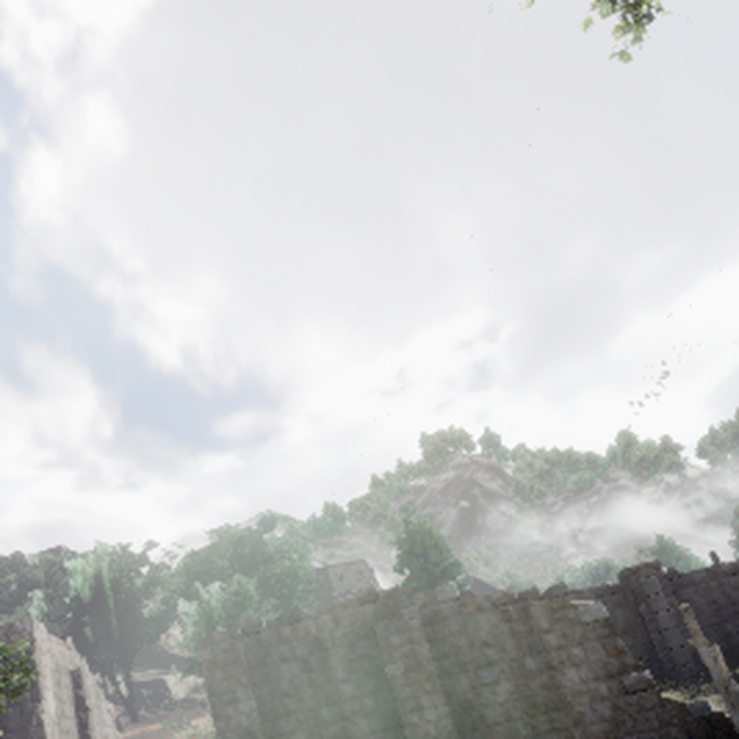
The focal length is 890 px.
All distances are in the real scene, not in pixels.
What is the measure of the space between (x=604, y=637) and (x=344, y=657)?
6.94 metres

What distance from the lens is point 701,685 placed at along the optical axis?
3131cm

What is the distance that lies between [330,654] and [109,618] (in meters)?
41.9

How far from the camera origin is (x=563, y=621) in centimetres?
2604

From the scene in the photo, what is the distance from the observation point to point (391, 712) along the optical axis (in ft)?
82.4

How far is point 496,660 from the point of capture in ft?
84.1

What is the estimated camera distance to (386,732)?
81.8 feet

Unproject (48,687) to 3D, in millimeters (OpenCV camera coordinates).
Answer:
(-9697, 9580, 25107)

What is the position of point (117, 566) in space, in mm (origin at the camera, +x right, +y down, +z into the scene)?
(-19432, 15057, 64492)

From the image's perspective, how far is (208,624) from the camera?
5274 centimetres

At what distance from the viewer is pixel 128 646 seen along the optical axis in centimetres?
6360

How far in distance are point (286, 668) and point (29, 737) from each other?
7.56m

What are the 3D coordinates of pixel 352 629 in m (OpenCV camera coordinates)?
(-0.81, 7.51, 25.94)

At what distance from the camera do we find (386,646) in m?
25.4

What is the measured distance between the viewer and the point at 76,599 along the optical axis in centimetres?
6452
